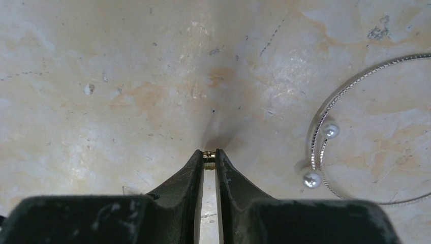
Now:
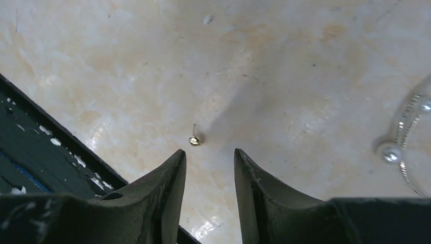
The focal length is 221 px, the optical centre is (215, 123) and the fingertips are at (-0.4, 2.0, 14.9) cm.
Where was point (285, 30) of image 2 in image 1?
[171, 84]
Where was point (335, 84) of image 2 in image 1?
[241, 124]
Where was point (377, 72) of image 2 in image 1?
[277, 104]
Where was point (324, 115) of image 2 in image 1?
[241, 153]
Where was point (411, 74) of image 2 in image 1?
[310, 100]
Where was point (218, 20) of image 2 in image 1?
[99, 87]
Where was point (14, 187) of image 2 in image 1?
out of view
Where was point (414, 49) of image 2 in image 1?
[305, 75]
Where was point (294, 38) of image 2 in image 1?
[183, 89]
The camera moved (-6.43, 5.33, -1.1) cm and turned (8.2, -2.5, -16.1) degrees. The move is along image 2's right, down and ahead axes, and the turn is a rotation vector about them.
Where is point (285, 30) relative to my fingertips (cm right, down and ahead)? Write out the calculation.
Same point in image 1: (171, 84)
Lens distortion: small
With the camera's turn undone = (171, 84) rotated by (-8.2, 2.5, 16.1) degrees = (189, 107)
Parallax in x = 189 - 285 = -96 px
Pixels from centre = 189 - 215 = -26 px
Depth = (focal length * move right - pixels from centre * move ahead) / parallax = (221 * (-6.43) - (-26) * (-1.1)) / (-96) = (-1421.03 - 28.6) / (-96) = -1449.63 / (-96) = 15.1 cm
Right of the camera = (x - centre x) * depth / focal length = (285 - 215) * 15.1 / 221 = 4.8 cm
Down from the camera = (y - centre y) * depth / focal length = (30 - 123) * 15.1 / 221 = -6.4 cm
From the fingertips = (right, down, depth) - fingertips = (4.8, -6.4, 15.1) - (-0.4, 2.0, 14.9) = (5.2, -8.4, 0.2) cm
Between the fingers? no
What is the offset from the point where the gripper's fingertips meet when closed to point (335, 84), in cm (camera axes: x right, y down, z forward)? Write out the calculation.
Same point in image 1: (241, 124)
Lens distortion: small
With the camera's turn undone = (241, 124) rotated by (-8.2, 2.5, 16.1) degrees = (245, 164)
Parallax in x = 245 - 335 = -90 px
Pixels from centre = 245 - 215 = 30 px
Depth = (focal length * move right - pixels from centre * move ahead) / parallax = (221 * (-6.43) - 30 * (-1.1)) / (-90) = (-1421.03 - (-33)) / (-90) = -1388.03 / (-90) = 15.4 cm
Right of the camera = (x - centre x) * depth / focal length = (335 - 215) * 15.4 / 221 = 8.4 cm
Down from the camera = (y - centre y) * depth / focal length = (84 - 123) * 15.4 / 221 = -2.7 cm
From the fingertips = (right, down, depth) - fingertips = (8.4, -2.7, 15.4) - (-0.4, 2.0, 14.9) = (8.8, -4.7, 0.5) cm
Between the fingers? no
